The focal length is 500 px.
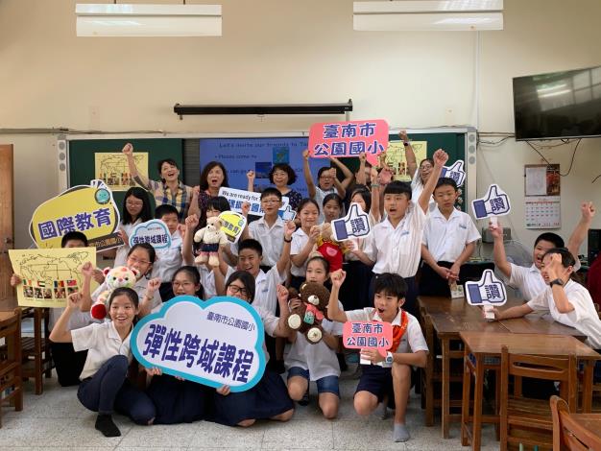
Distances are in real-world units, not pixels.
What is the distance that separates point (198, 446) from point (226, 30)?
13.5ft

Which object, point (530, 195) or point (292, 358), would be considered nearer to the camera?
point (292, 358)

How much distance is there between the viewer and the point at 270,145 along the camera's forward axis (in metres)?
5.05

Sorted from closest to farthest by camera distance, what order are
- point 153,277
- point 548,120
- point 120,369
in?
1. point 120,369
2. point 153,277
3. point 548,120

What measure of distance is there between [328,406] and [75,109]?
4141 mm

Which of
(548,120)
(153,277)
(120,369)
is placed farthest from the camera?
(548,120)

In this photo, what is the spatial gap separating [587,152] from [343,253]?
3259 mm

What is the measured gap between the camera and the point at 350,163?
499 centimetres

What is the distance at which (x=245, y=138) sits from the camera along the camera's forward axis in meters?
5.07

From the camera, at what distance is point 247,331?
2.71 metres

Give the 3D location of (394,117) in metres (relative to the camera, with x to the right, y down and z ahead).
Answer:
(0.95, -1.10, 5.12)

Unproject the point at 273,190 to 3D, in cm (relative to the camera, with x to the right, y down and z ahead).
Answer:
(-19, -25, 358)

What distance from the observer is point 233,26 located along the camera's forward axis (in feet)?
17.0

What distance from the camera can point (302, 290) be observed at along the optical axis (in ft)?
9.20

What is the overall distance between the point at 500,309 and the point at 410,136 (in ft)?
8.14

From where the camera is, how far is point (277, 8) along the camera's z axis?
16.9 feet

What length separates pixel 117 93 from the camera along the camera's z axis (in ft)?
17.1

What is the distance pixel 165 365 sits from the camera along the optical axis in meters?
2.71

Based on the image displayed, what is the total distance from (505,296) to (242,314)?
1423mm

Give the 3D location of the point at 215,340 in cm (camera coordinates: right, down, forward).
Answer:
(-46, 62, 273)

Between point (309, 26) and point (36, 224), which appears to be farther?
point (309, 26)

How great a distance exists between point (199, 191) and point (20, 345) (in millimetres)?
1552

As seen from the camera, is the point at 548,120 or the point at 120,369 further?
the point at 548,120
